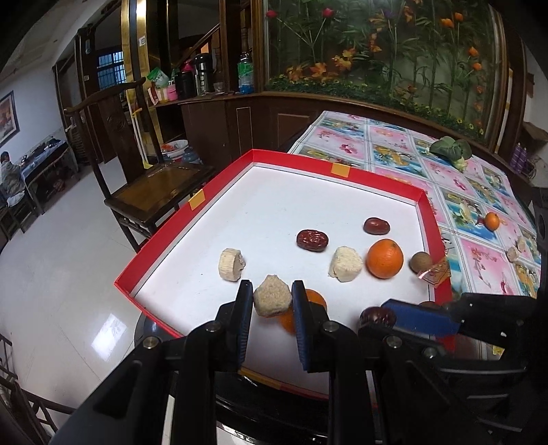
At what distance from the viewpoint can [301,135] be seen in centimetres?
45.6

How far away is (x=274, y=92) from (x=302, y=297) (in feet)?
4.854

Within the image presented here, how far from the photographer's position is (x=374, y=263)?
158 mm

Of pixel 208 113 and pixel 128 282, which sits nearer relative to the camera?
pixel 128 282

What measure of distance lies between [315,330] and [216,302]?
102 millimetres

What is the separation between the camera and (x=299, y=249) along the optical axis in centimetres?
19.5

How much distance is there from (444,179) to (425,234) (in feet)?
0.916

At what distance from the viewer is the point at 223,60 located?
1.111 metres

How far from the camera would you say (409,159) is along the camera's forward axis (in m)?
0.403

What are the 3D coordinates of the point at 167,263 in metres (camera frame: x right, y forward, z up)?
(-0.100, 0.184, -0.031)

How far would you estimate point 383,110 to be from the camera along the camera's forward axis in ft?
3.379

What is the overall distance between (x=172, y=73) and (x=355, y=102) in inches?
62.44

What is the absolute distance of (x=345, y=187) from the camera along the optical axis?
276mm

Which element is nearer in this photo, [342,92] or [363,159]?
[363,159]

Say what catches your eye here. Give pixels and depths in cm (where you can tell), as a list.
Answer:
- bench (480, 253)
- red tray (343, 169): 27.0 cm
- beige crumbly cake (272, 300): 11.1 cm

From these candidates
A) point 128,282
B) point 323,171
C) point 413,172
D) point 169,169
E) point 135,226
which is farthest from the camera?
point 169,169

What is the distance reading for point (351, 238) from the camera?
0.675 feet

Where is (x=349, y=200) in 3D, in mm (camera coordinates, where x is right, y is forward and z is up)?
(98, 255, 40)
